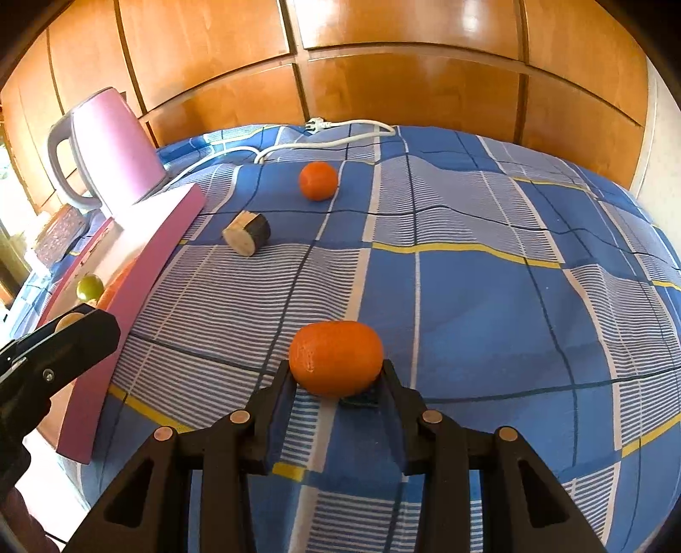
Q1. Does the gap between the lens and the orange mandarin at x=336, y=358 exceed 14 cm? True or false?
A1. false

Q2. Give me the depth of the spot at pixel x=224, y=309. (Unit: cm) Leave out the unit.
A2. 16.6

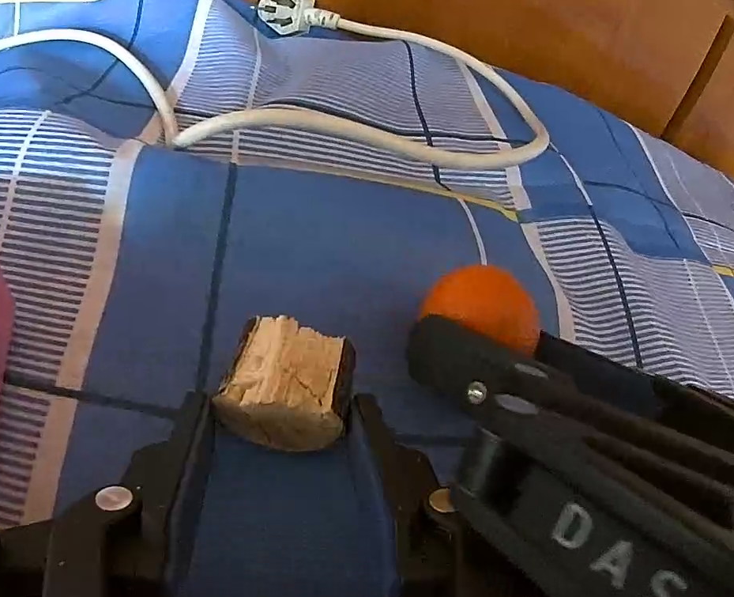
Q3. Does the gap between the lens and the brown wood-like chunk at x=287, y=397 exceed 16 cm? True or false?
A3. false

Q4. Give me the depth of the orange at x=484, y=306. (Unit: cm) Leave out the unit.
A4. 13.8

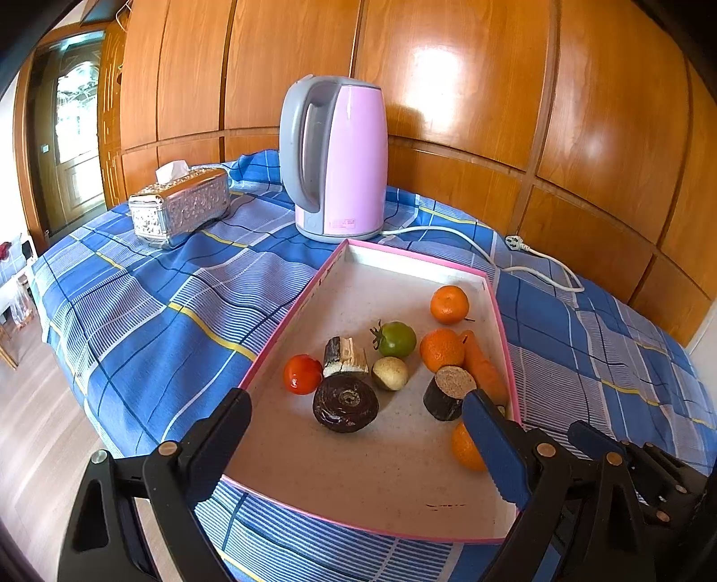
Q5. Does the gap between the lens and the spot at pixel x=317, y=375 exceed 9 cm? True or false?
A5. true

Q6. Give me the depth of the red tomato at x=303, y=374. (Unit: cm) Leave out the unit.
A6. 18.5

